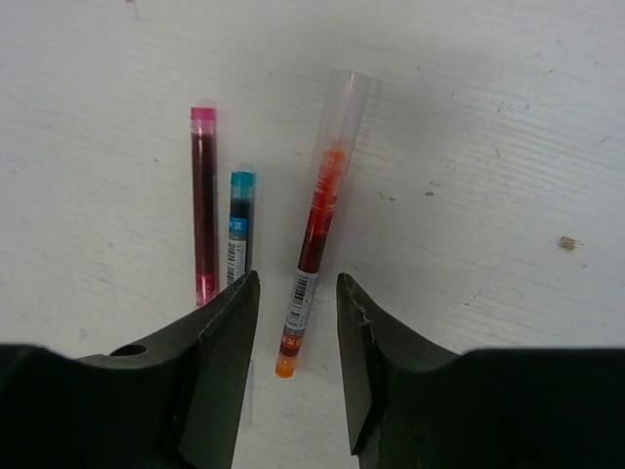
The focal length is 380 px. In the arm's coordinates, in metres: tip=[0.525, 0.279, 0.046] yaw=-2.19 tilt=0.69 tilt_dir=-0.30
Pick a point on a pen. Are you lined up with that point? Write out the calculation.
Pen: at (348, 87)
Spot straight below the gripper: (309, 268)
Gap right in the image ≈ 0.013 m
Gap up in the image ≈ 0.075 m
Image right, in the arm's axes = (cos(yaw), sin(yaw)) = (cos(-2.19), sin(-2.19)) = (-0.580, -0.814)
Image up, in the arm's axes = (-sin(yaw), cos(yaw)) = (0.814, -0.580)
Move = gap right · image right + gap up · image up = 0.013 · (-0.580, -0.814) + 0.075 · (0.814, -0.580) = (0.054, -0.054) m
New position = tip + move = (0.525, 0.279) + (0.054, -0.054) = (0.579, 0.225) m
Length of the move = √(0.054² + (-0.054)²) = 0.076 m
Lined up (within 0.02 m)? 0.076 ≥ 0.02, so no
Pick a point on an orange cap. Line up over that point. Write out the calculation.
Orange cap: at (287, 363)
Spot straight below the gripper: (309, 268)
Gap right in the image ≈ -0.011 m
Gap up in the image ≈ -0.050 m
Image right, in the arm's axes = (cos(yaw), sin(yaw)) = (cos(-2.19), sin(-2.19)) = (-0.580, -0.814)
Image up, in the arm's axes = (-sin(yaw), cos(yaw)) = (0.814, -0.580)
Move = gap right · image right + gap up · image up = -0.011 · (-0.580, -0.814) + (-0.050) · (0.814, -0.580) = (-0.034, 0.038) m
New position = tip + move = (0.525, 0.279) + (-0.034, 0.038) = (0.491, 0.317) m
Length of the move = √((-0.034)² + 0.038²) = 0.051 m
Lined up to begin with (within 0.02 m)? 0.051 ≥ 0.02, so no
